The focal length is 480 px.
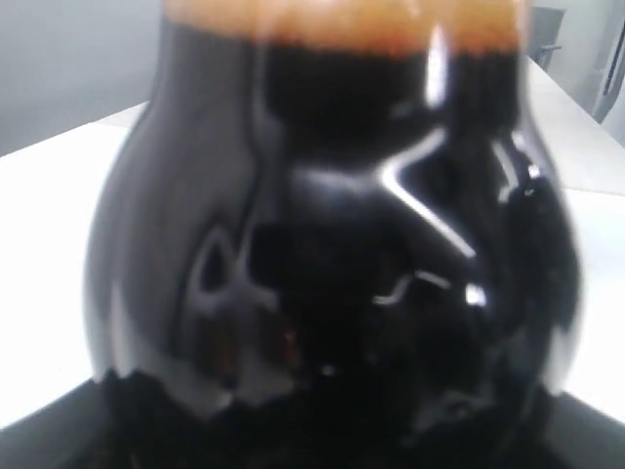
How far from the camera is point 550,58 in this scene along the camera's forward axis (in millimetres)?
2662

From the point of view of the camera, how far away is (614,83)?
1732 mm

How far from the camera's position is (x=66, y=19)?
947 millimetres

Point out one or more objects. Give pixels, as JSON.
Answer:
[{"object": "bottle", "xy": [332, 245]}]

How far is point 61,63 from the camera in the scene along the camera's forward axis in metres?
0.961

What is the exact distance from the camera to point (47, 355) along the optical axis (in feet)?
0.857

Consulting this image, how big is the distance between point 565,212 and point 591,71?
2.056 metres

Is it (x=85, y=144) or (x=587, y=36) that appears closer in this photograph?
(x=85, y=144)

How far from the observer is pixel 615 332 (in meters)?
0.289

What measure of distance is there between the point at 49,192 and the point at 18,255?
0.101 meters

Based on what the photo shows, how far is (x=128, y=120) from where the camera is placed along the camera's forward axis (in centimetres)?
62.1

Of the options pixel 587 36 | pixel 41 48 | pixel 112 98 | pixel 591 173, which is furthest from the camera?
pixel 587 36

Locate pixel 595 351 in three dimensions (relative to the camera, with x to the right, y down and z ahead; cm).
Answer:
(16.0, 7.8, 27.4)

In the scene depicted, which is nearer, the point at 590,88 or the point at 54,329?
the point at 54,329

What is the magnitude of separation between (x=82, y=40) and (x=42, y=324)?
888 mm

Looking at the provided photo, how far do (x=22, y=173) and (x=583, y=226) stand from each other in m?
0.511

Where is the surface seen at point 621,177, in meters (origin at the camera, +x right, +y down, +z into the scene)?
(0.327, -0.037, 0.511)

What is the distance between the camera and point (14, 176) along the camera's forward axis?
458mm
